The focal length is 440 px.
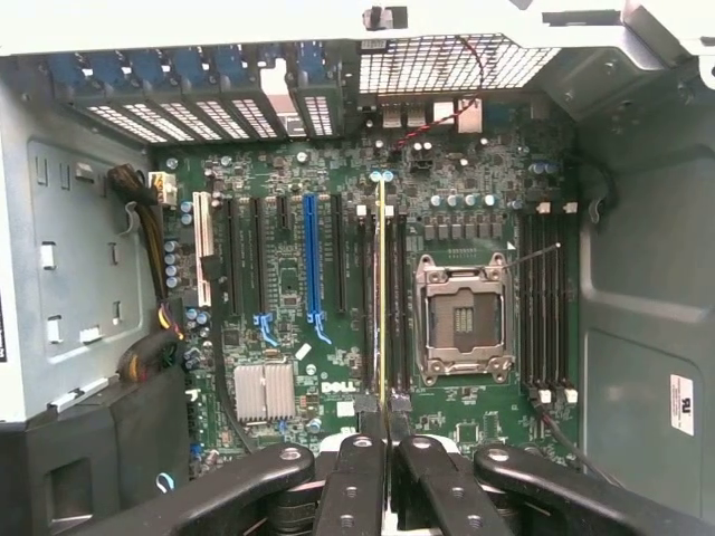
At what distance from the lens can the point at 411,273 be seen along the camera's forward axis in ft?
1.128

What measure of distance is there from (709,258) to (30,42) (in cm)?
33.3

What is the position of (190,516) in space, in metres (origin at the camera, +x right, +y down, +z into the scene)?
(-0.029, 0.043, 0.076)

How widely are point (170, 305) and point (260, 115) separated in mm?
154

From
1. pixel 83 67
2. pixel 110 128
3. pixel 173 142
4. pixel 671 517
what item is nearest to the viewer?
pixel 671 517

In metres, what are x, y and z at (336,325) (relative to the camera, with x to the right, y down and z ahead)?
(-0.015, 0.041, 0.347)

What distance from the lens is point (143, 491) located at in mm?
256

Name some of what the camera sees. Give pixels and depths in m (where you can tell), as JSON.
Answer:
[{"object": "ram", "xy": [381, 290]}, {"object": "empty processor socket", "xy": [463, 319], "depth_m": 0.344}]

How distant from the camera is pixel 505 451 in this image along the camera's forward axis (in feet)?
0.340

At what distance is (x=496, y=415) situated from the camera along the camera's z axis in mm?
351

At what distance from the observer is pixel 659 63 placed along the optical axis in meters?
0.205

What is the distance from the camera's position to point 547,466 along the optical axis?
0.096m

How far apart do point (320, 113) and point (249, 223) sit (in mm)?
109

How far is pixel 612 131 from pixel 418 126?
131 mm

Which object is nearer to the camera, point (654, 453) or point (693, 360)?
point (693, 360)

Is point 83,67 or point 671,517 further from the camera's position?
point 83,67

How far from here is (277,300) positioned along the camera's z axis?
346mm

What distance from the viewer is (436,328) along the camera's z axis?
344 millimetres
